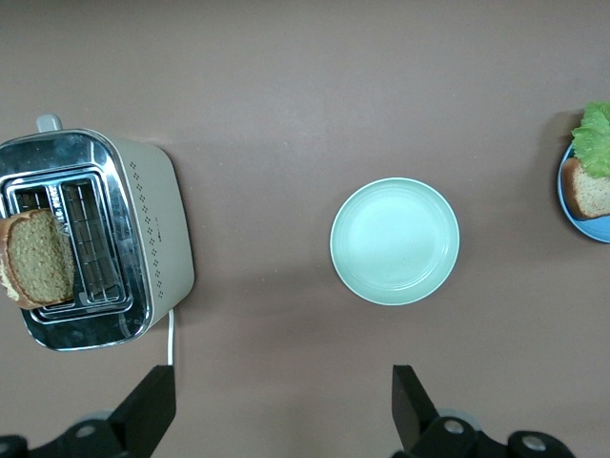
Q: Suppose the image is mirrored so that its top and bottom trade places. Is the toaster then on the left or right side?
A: Left
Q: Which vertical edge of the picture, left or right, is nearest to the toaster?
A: Left
